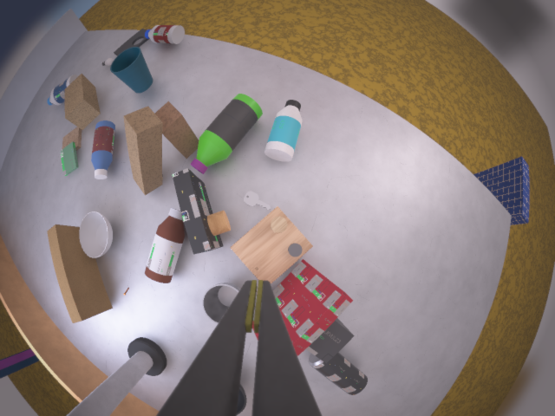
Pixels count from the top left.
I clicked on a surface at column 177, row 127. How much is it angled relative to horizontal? 90°
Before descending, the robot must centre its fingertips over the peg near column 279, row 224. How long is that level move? 0.050 meters
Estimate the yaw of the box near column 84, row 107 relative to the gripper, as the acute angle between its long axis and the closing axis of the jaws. 57°
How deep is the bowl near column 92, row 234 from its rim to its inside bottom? 0.037 meters
